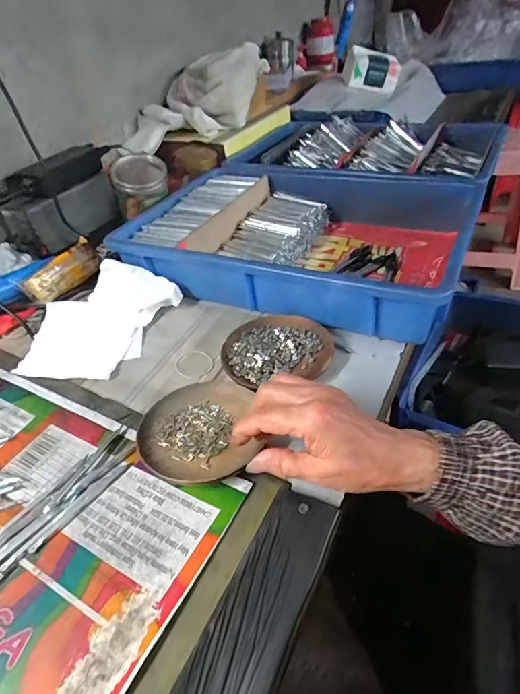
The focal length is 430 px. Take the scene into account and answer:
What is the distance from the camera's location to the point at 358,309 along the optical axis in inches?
17.68

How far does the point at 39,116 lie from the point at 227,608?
30.78 inches

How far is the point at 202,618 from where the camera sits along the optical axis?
10.77 inches

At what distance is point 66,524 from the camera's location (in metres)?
0.34

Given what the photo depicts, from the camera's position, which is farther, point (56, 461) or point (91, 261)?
point (91, 261)

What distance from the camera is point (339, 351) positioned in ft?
1.50

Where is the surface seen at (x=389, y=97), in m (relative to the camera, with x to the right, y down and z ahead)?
(0.365, -0.703, 1.203)

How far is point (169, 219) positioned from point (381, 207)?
0.32m

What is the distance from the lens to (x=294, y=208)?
646 mm

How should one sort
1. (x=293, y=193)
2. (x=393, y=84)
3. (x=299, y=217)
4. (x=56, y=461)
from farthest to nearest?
(x=393, y=84), (x=293, y=193), (x=299, y=217), (x=56, y=461)

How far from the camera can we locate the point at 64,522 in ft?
1.11

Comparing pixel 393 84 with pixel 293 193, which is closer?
pixel 293 193

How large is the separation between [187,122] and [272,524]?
2.604 ft

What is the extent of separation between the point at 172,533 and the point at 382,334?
0.29 meters

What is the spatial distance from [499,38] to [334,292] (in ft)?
4.03

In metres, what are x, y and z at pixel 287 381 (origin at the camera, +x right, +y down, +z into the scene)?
(0.022, 0.027, 0.340)

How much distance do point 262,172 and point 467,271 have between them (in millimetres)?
1126

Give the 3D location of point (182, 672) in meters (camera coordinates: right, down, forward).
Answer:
(-0.046, 0.193, 0.254)

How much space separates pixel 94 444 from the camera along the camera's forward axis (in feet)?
1.30

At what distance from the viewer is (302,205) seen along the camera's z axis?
0.65 metres

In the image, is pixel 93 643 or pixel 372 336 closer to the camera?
pixel 93 643

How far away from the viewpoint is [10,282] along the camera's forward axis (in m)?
0.57

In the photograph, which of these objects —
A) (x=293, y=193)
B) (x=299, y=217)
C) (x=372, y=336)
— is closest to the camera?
(x=372, y=336)
